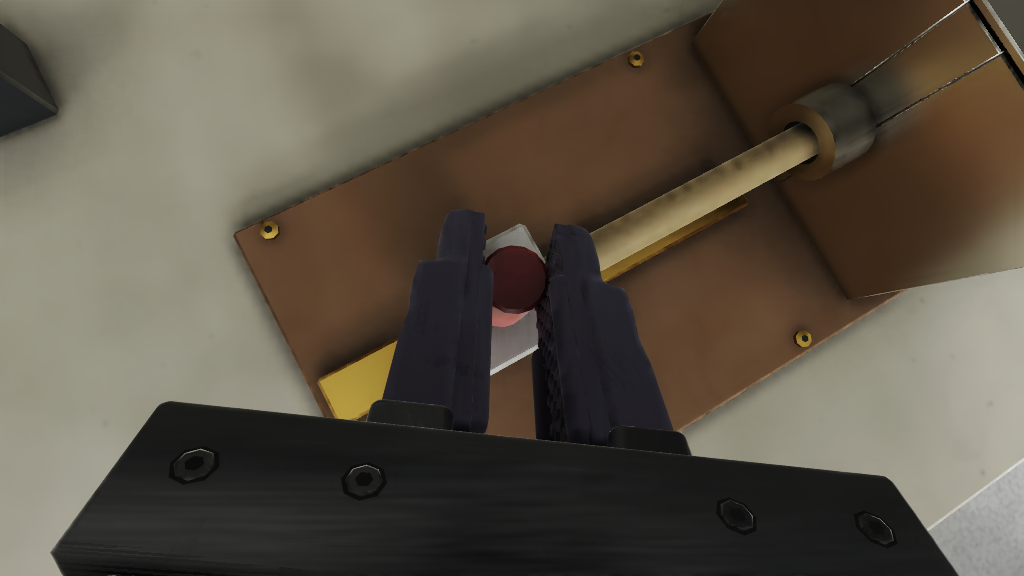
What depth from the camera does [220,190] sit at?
0.798 feet

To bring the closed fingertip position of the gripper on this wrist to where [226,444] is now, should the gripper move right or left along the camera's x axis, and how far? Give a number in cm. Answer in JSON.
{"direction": "left", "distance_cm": 3.2}

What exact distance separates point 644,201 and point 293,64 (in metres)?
0.179

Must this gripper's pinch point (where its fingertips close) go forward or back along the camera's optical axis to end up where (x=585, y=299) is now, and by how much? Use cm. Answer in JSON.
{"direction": "back", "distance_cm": 3.8}

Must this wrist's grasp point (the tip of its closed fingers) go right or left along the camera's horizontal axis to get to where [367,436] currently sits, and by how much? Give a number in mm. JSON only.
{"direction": "left", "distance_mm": 17}

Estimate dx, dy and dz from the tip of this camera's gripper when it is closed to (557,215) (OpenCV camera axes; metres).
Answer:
(0.021, -0.026, 0.096)

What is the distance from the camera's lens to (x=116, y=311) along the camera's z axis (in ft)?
0.755

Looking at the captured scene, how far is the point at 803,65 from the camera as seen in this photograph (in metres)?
0.218

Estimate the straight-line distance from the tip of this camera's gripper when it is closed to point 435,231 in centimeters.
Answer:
9.6

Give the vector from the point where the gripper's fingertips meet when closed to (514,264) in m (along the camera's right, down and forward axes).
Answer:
(0.001, 0.002, -0.015)

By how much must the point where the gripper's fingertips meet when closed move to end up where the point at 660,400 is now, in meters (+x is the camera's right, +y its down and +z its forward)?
(0.026, 0.027, -0.061)

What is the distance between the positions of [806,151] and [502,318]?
0.465 ft

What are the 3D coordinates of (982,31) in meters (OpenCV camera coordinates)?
(0.138, -0.075, 0.158)

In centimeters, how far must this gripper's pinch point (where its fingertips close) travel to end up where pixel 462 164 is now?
10.9

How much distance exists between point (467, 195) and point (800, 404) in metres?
0.187

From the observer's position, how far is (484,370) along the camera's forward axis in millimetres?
93

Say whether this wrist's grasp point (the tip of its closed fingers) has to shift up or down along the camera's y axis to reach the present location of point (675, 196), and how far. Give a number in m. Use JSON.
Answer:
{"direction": "up", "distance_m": 0.026}

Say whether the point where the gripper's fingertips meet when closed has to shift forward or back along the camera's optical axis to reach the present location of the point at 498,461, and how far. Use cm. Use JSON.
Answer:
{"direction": "back", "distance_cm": 8.9}

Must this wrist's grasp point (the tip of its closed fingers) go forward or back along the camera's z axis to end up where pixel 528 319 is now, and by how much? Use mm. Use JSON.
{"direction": "forward", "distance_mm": 24}

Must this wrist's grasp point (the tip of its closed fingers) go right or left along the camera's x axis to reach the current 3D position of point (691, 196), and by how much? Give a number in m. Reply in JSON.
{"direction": "right", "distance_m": 0.065}
